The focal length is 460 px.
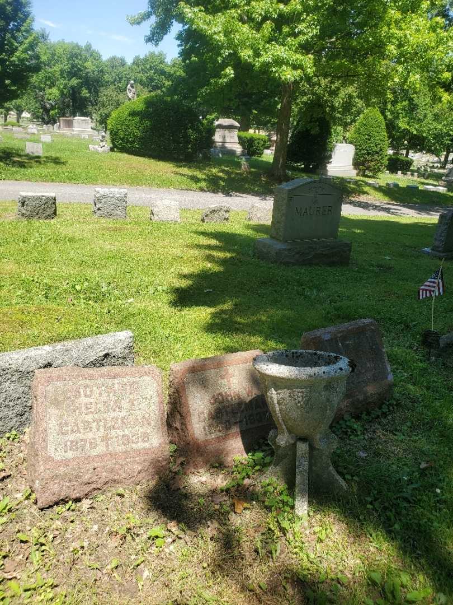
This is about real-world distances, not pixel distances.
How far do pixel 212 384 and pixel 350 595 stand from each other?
1.70m

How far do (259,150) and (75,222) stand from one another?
24386 millimetres

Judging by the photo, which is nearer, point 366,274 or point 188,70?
point 366,274

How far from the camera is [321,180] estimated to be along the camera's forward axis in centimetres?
913

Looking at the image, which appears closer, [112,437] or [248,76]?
[112,437]

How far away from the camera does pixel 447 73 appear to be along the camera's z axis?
51.1ft

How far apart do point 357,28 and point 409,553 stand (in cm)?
1801

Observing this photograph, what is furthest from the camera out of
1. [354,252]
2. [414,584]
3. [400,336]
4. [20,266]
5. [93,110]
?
[93,110]

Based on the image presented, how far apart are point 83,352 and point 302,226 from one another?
6360 mm

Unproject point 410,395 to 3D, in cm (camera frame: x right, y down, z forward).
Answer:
(182, 92, 454)

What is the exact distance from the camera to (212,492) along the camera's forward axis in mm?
3301

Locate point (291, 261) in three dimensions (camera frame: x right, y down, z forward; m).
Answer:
(1.25, -0.78, 8.86)

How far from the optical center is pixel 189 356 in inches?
192

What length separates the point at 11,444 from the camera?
3584 millimetres

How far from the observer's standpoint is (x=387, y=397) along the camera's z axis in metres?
4.39

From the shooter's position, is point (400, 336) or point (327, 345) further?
point (400, 336)

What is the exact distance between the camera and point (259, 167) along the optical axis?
81.5ft

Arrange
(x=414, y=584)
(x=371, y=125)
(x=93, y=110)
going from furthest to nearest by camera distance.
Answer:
1. (x=93, y=110)
2. (x=371, y=125)
3. (x=414, y=584)

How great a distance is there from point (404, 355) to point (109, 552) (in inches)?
152

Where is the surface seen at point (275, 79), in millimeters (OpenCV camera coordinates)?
(1774, -8077, 16625)

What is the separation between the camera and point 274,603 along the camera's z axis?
2518 mm

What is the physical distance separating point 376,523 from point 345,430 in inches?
40.6

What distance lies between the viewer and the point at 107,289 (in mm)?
6531
